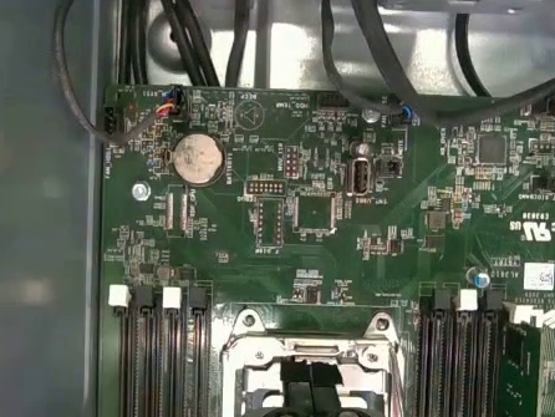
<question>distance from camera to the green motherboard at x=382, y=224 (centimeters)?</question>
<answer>20.8</answer>
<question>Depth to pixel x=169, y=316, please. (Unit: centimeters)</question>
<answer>20.4</answer>
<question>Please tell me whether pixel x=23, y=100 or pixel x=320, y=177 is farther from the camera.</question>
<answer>pixel x=320, y=177</answer>
